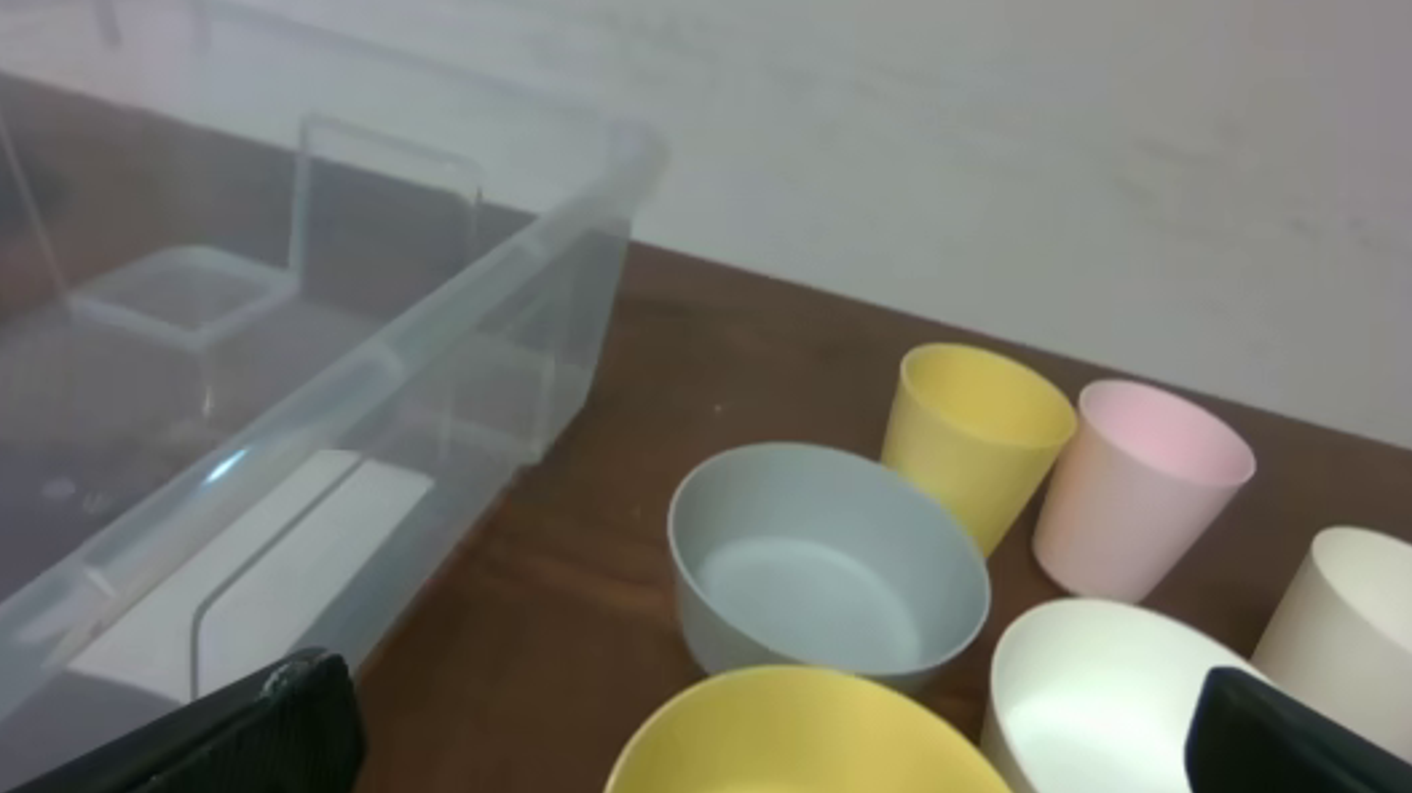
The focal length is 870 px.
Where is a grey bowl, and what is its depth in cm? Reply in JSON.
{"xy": [831, 566], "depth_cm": 37.0}
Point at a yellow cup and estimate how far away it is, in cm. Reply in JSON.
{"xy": [987, 440], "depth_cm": 33.5}
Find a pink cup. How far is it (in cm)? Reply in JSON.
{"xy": [1153, 470], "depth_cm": 34.3}
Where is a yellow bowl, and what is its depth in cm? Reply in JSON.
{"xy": [802, 791], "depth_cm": 27.2}
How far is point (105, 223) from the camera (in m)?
0.413
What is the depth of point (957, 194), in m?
0.574
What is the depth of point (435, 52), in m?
0.568
